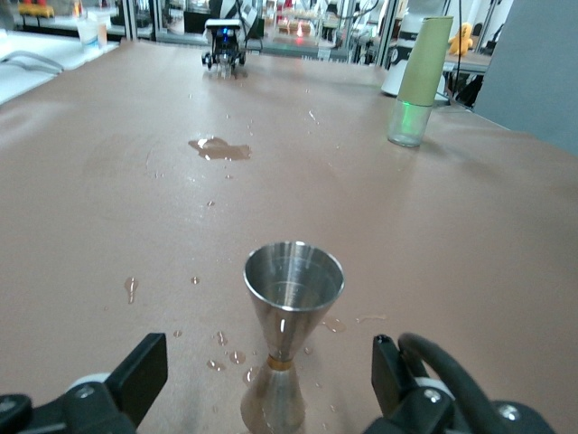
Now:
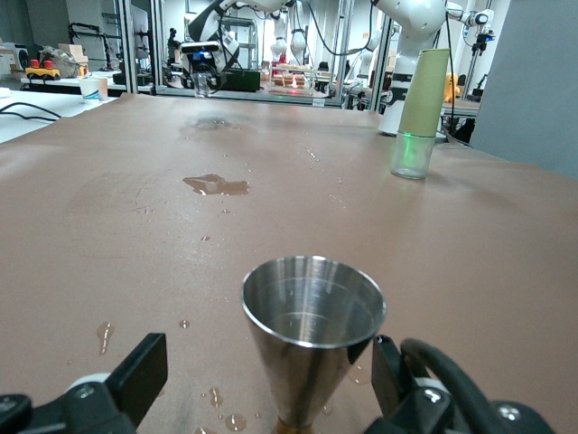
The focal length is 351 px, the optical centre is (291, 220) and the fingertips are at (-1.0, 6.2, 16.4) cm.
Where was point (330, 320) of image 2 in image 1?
[307, 288]
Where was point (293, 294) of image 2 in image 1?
[281, 268]
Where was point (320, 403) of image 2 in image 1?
[298, 345]
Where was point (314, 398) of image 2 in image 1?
[294, 342]
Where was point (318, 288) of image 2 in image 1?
[299, 265]
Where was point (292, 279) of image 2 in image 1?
[280, 258]
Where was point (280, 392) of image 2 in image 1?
[270, 337]
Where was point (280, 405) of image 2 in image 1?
[270, 346]
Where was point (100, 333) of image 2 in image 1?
[127, 286]
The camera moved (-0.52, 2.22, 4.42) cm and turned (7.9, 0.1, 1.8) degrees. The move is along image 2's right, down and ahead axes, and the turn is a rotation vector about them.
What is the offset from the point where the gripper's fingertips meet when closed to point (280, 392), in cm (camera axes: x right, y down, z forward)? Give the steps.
Match in image 1: (270, 337)
Lens distortion: small
With the camera's turn undone = (270, 337) rotated by (-7.9, -0.1, -1.8) degrees = (273, 394)
Parallax in x = 273 - 280 = -7 px, too small to triangulate
Depth by eye ~ 15.2 cm
Right of the camera = (x - centre x) * depth / focal length = (280 - 291) * 15.2 / 351 = -0.5 cm
Down from the camera = (y - centre y) * depth / focal length = (392 - 220) * 15.2 / 351 = 7.4 cm
Offset = (right, down, depth) - fingertips = (-0.5, 7.4, 15.2) - (-1.0, 6.2, 16.4) = (0.5, 1.2, -1.2) cm
Between the fingers? maybe
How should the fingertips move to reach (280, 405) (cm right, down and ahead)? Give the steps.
Match in image 1: (270, 346)
Lens distortion: small
With the camera's turn undone = (270, 346) rotated by (-7.9, -0.1, -1.8) degrees = (273, 405)
Parallax in x = 273 - 280 = -7 px, too small to triangulate
Depth by eye ~ 16.7 cm
Right of the camera = (x - centre x) * depth / focal length = (280 - 291) * 16.7 / 351 = -0.5 cm
Down from the camera = (y - centre y) * depth / focal length = (405 - 220) * 16.7 / 351 = 8.8 cm
Offset = (right, down, depth) - fingertips = (-0.5, 8.8, 16.7) - (-1.0, 6.2, 16.4) = (0.5, 2.6, 0.3) cm
Between the fingers? no
